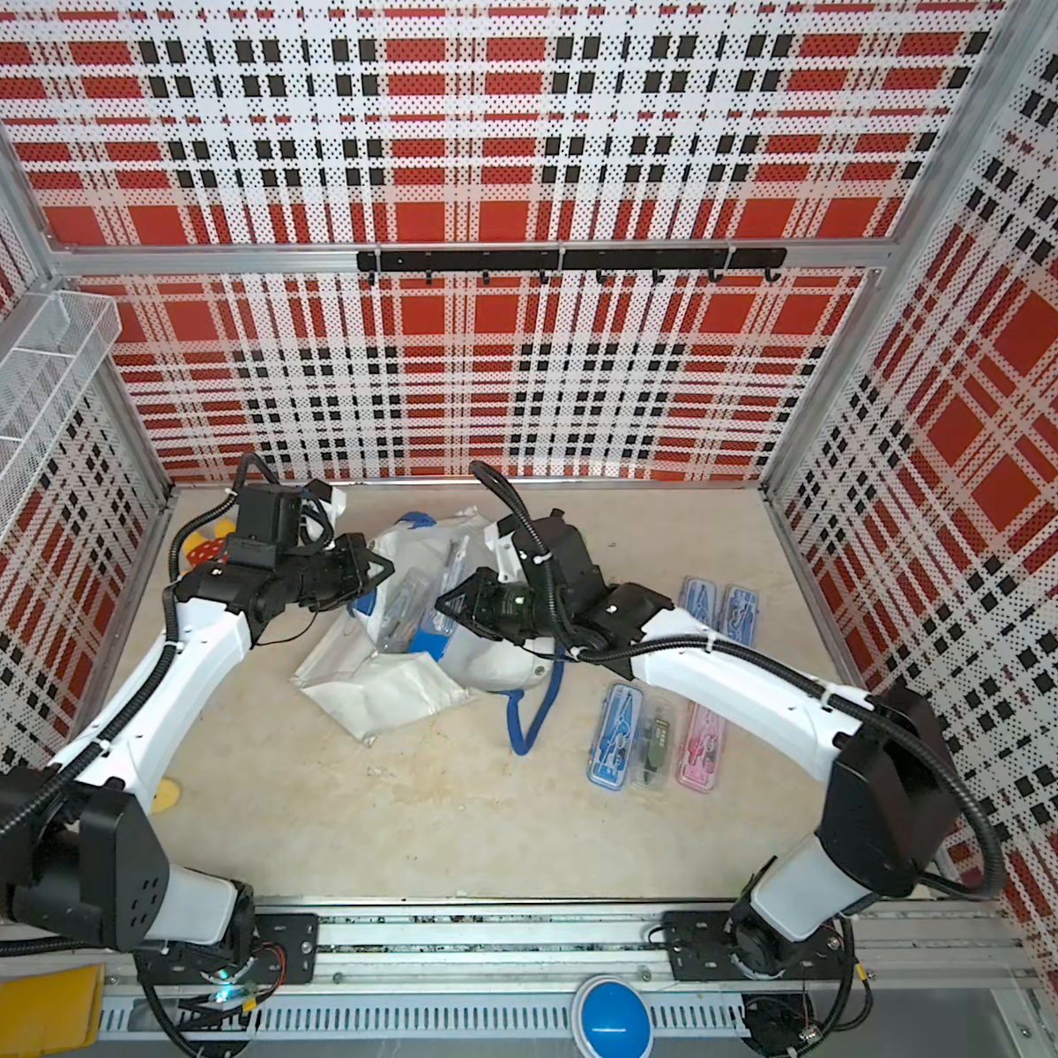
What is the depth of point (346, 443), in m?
1.23
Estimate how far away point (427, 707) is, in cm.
80.3
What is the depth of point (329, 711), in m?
0.90
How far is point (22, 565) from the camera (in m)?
0.88
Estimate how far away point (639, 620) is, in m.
0.59
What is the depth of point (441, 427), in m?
1.21
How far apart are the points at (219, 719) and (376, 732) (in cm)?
23.6
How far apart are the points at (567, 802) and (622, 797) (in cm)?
7.5
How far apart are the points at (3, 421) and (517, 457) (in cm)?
83.8
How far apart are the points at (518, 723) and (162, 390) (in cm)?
81.0
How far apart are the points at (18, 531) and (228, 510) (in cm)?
42.9
